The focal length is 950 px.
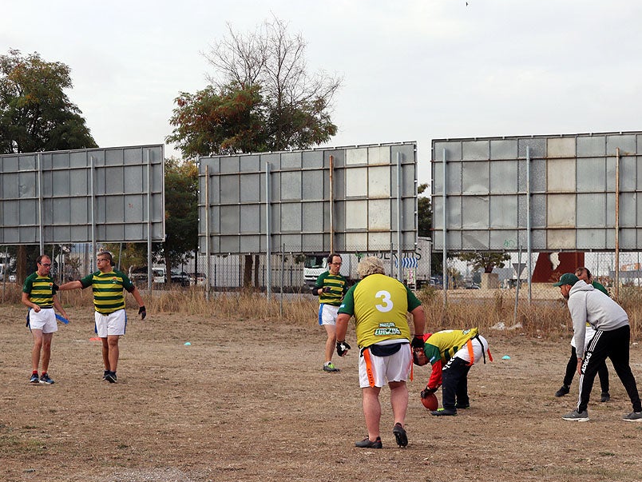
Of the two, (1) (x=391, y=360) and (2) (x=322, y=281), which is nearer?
(1) (x=391, y=360)

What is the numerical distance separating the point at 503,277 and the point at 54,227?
836 inches

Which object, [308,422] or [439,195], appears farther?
[439,195]

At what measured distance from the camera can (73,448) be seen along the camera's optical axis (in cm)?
826

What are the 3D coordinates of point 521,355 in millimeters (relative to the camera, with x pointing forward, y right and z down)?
(18517, 3884, 2210)

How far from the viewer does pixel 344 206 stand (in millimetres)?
28691

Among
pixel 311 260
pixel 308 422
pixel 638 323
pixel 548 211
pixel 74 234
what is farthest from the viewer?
pixel 311 260

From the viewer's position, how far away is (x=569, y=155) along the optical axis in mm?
26278

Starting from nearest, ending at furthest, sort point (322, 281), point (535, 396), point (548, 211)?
point (535, 396)
point (322, 281)
point (548, 211)

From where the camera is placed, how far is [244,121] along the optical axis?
42.8 metres

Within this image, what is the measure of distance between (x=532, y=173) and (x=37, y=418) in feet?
62.7

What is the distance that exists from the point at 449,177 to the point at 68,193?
523 inches

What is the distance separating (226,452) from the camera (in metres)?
8.24

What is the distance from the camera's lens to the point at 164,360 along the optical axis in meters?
16.7

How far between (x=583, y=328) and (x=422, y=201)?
4777 centimetres

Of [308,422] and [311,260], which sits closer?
[308,422]

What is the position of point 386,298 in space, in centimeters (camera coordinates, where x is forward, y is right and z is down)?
(833, 57, 50)

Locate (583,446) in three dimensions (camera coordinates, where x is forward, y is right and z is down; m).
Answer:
(8.66, 2.37, 1.85)

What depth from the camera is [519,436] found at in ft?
30.0

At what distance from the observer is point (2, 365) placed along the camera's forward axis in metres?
15.2

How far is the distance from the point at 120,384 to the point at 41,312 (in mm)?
1447

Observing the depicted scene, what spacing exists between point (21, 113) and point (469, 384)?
3337cm

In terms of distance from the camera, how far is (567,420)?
10.3m
